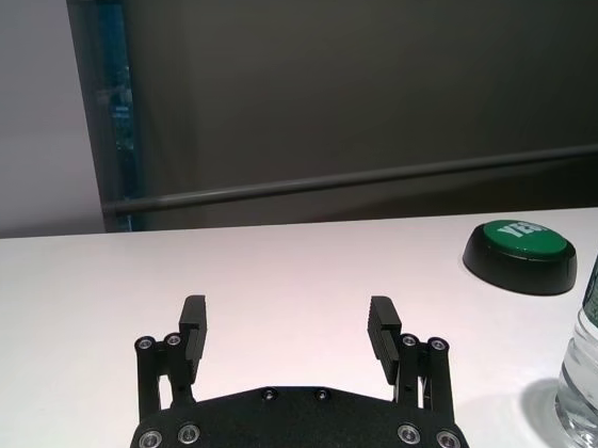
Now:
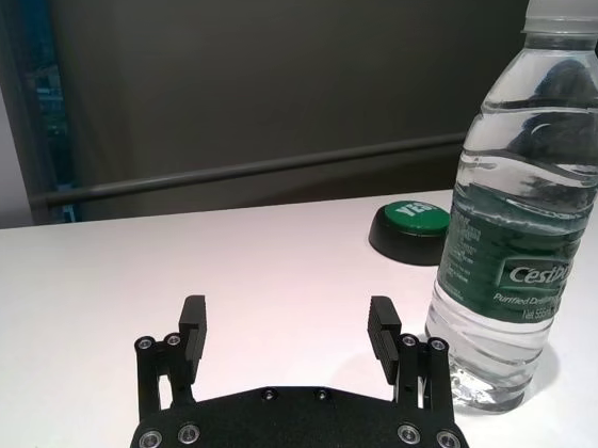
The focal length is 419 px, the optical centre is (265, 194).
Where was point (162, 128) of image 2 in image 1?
[228, 141]
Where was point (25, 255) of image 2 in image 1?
[99, 263]
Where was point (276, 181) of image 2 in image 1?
[341, 197]
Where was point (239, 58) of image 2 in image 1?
[306, 70]
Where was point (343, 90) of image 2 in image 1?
[414, 102]
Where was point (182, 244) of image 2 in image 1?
[255, 259]
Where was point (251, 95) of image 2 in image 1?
[317, 108]
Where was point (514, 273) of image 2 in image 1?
out of view
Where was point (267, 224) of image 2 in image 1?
[342, 240]
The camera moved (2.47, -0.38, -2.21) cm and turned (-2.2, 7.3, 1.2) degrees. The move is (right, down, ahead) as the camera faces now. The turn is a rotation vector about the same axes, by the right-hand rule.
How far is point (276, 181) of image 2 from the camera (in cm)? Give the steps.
Match in image 1: (341, 197)
Lens distortion: small
Corrected for the turn = (341, 197) rotated by (2.2, -7.3, -1.2) degrees = (287, 180)
Shift in x = 287 − 276 = 11 px
Pixels from centre = 287 − 265 = 22 px
Depth = (focal length × move right − pixels from centre × move ahead) / shift = (419 × 2.47 − 22 × (-2.21)) / 11 = (1034.93 − (-48.62)) / 11 = 1083.55 / 11 = 98.5 cm
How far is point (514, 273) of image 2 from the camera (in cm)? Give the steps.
Match in image 1: out of view, so can't triangulate
Depth ≈ 22.0 cm
